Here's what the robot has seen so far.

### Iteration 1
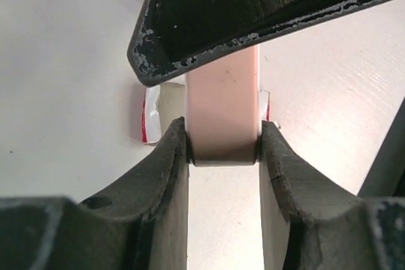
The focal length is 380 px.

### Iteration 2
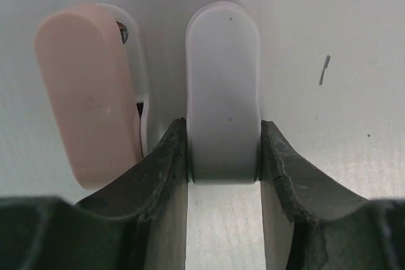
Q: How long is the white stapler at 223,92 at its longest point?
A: approx. 2.3 inches
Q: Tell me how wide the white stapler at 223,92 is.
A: approx. 0.9 inches
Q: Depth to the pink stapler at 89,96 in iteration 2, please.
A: approx. 4.4 inches
